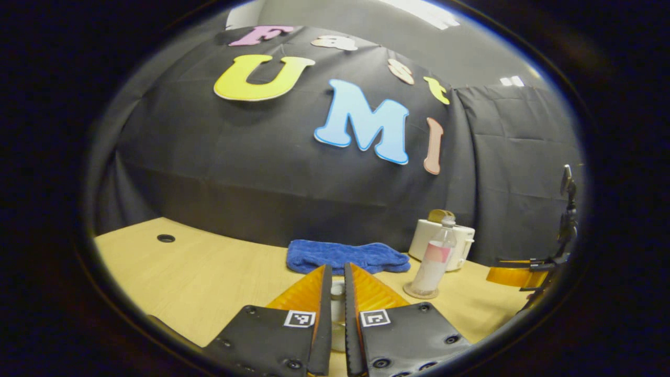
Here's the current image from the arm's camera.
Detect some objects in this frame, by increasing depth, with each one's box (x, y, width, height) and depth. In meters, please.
clear plastic bottle: [404, 215, 53, 83]; 0.258 m
blue towel: [287, 240, 123, 35]; 0.346 m
blue letter M: [314, 79, 95, 85]; 0.523 m
white toaster: [409, 219, 66, 52]; 0.524 m
brown letter I: [423, 117, 20, 58]; 0.656 m

